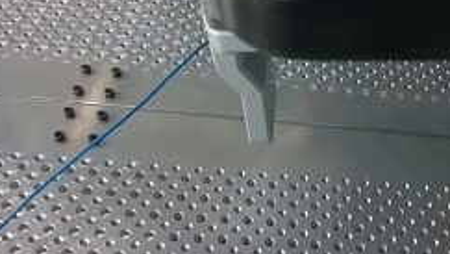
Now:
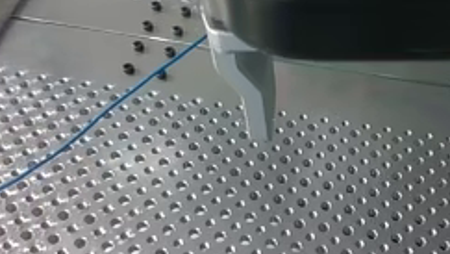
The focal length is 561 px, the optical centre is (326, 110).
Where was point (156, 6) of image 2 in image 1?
[86, 69]
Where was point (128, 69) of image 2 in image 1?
[59, 137]
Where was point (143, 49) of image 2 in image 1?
[74, 114]
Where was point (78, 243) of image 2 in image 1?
out of view
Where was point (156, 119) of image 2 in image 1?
[90, 187]
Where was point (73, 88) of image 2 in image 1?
[1, 160]
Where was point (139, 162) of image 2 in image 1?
[74, 234]
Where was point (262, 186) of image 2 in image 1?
[203, 248]
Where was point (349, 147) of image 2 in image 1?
[288, 201]
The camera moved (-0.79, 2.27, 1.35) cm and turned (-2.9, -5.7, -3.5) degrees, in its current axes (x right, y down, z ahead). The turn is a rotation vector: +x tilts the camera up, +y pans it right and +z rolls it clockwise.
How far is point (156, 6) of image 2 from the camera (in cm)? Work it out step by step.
Same point in image 1: (86, 69)
Lens distortion: small
Without the rotation = (86, 69) rotated by (2.9, 5.7, 3.5) degrees = (152, 30)
Shift in y = 30 - 6 = 24 px
Pixels from centre = 30 - 110 = -80 px
Depth = (focal length × move down - pixels from centre × move ahead) / shift = (561 × 2.27 - (-80) × 1.35) / 24 = (1273.47 - (-108)) / 24 = 1381.47 / 24 = 57.6 cm
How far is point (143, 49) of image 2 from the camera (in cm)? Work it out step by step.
Same point in image 1: (74, 114)
Lens distortion: small
Without the rotation = (74, 114) rotated by (2.9, 5.7, 3.5) degrees = (139, 73)
Shift in y = 73 - 49 = 24 px
Pixels from centre = 73 - 110 = -37 px
Depth = (focal length × move down - pixels from centre × move ahead) / shift = (561 × 2.27 - (-37) × 1.35) / 24 = (1273.47 - (-49.95)) / 24 = 1323.42 / 24 = 55.1 cm
